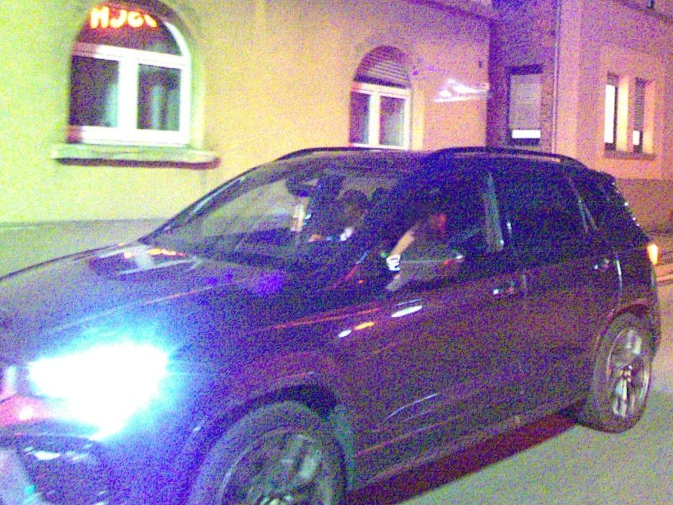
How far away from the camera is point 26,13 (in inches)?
270

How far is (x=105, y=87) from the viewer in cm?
814

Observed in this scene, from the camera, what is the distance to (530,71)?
15.2m

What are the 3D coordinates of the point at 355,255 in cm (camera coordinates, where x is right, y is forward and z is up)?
(11, 455, -1)

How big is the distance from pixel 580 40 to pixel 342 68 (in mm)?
6563

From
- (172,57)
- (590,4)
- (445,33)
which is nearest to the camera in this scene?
(172,57)

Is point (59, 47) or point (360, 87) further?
point (360, 87)

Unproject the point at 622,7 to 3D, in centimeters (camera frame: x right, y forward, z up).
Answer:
(597, 1524, 489)

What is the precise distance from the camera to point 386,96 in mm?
11370

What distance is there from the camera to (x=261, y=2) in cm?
878

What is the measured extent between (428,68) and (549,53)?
4768mm

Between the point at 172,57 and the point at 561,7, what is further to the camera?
the point at 561,7

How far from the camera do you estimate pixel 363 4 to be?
10.00 m

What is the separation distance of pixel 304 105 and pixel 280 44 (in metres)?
0.82

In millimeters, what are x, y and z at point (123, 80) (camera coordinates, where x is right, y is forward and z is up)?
(-2315, 7933, 1793)

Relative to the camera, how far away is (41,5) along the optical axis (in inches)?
273

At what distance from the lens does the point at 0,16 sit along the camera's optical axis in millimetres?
6693

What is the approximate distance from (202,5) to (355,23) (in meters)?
2.49

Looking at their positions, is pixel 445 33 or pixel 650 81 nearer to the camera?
pixel 445 33

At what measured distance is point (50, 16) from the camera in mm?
7021

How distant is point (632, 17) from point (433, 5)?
22.2 ft

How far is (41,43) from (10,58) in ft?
1.09

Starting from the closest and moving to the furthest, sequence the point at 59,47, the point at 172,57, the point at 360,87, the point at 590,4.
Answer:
1. the point at 59,47
2. the point at 172,57
3. the point at 360,87
4. the point at 590,4
